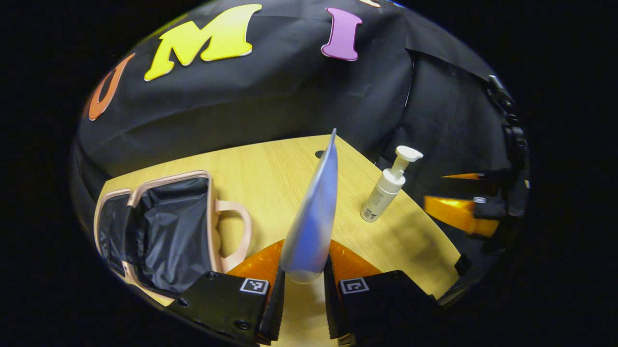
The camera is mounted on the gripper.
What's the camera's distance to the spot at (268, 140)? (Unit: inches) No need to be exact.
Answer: 20 inches
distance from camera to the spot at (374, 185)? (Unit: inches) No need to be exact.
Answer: 15 inches
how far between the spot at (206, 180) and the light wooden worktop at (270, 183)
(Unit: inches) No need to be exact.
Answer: 6 inches
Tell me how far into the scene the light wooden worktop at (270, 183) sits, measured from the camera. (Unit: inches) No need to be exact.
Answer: 14 inches
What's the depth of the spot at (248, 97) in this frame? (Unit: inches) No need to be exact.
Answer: 14 inches
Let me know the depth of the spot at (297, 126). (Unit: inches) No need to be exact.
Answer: 20 inches
